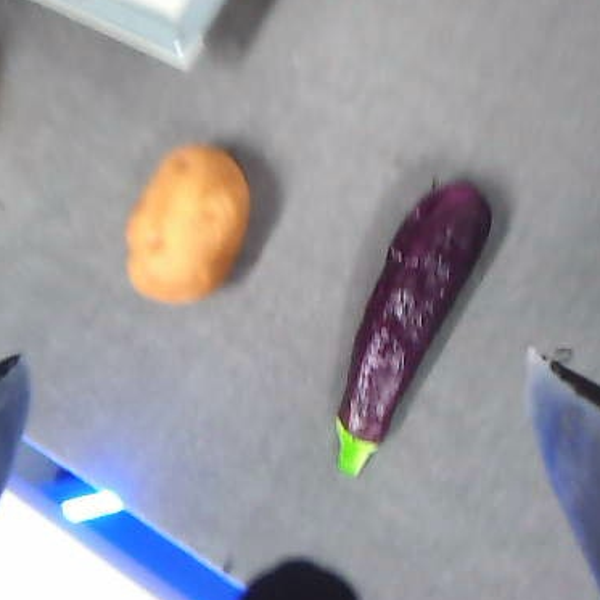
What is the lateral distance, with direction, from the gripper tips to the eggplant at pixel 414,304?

0.066 m to the right

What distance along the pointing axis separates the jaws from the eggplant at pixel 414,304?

0.220 m

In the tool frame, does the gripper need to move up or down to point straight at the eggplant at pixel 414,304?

down

